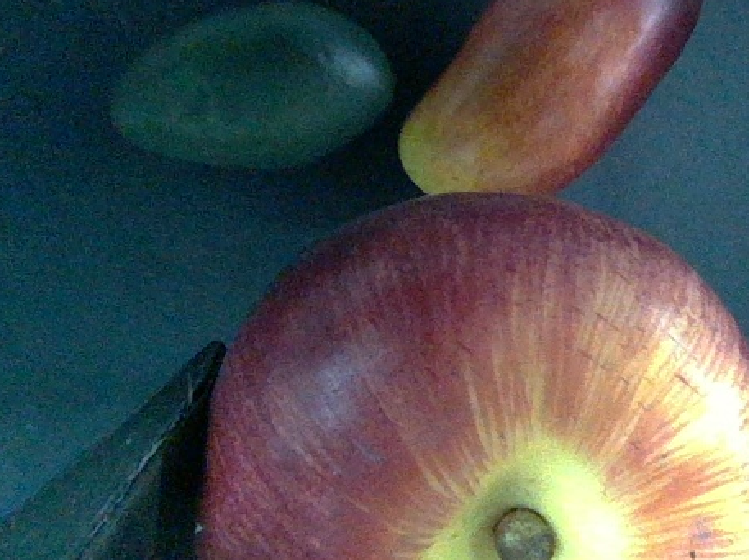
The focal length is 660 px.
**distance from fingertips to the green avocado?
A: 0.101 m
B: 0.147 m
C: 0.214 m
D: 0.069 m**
B

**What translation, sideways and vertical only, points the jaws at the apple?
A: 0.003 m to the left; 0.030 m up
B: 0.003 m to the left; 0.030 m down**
A

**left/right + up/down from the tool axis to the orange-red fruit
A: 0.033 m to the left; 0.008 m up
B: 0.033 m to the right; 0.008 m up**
B

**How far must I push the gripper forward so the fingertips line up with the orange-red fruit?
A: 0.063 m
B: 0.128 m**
B

